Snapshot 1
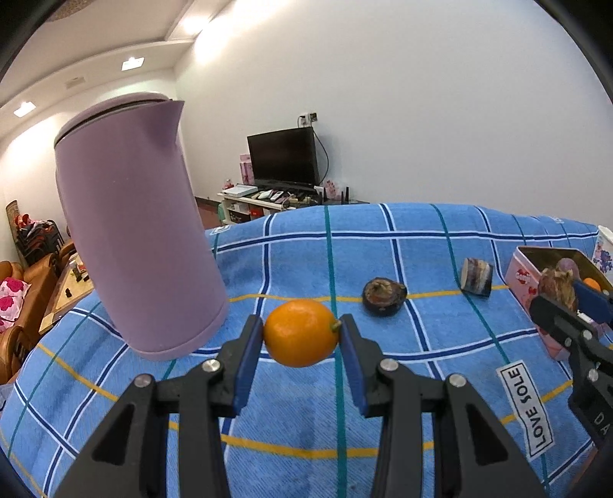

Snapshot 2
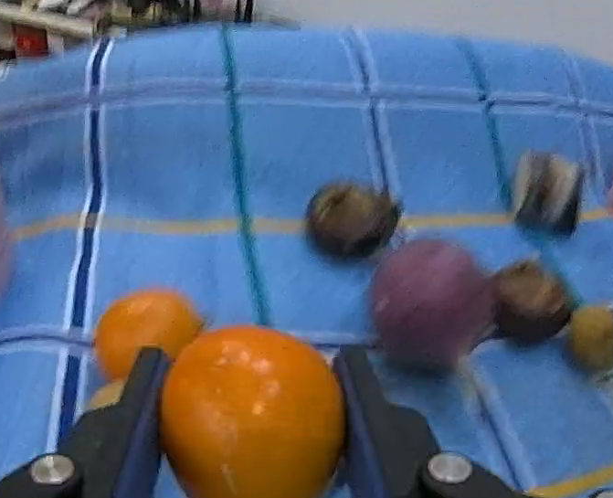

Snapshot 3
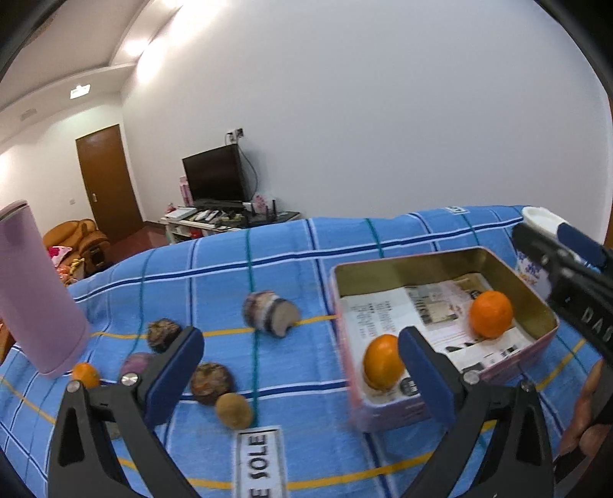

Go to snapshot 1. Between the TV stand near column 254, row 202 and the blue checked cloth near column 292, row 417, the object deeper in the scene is the TV stand.
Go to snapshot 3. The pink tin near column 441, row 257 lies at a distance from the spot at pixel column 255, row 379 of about 22.9cm.
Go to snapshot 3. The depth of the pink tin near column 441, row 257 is 23.0cm.
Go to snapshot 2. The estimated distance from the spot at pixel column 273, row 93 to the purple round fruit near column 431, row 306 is 16.7cm.
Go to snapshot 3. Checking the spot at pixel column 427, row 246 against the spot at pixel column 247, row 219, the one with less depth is the spot at pixel column 427, row 246.
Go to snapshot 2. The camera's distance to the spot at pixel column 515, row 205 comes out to 30.7cm.
